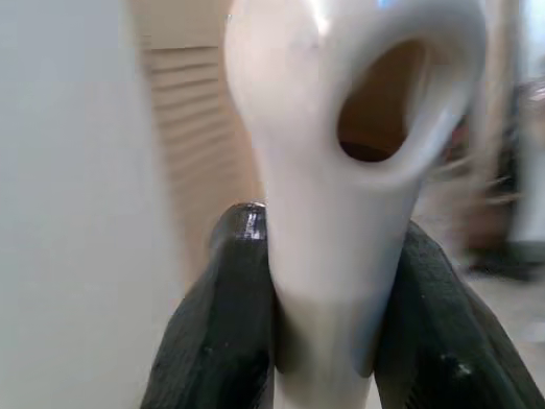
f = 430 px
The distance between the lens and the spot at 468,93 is 6.5 cm.
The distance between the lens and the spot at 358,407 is 8.3 cm.
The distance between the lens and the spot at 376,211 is 5.7 cm.
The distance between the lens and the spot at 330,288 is 6.4 cm.
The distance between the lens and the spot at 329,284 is 6.3 cm.
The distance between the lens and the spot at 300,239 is 6.1 cm.
